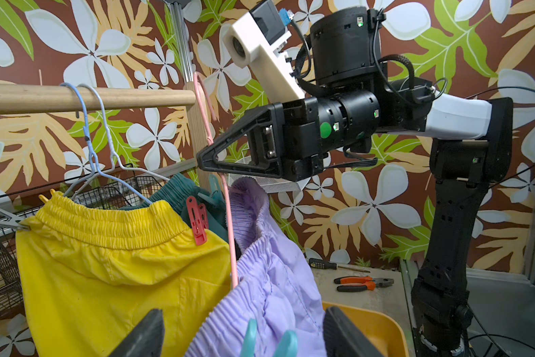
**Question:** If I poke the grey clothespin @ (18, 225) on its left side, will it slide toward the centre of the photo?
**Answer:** yes

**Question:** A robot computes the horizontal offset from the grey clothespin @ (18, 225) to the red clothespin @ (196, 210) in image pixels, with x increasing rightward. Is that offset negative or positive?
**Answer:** positive

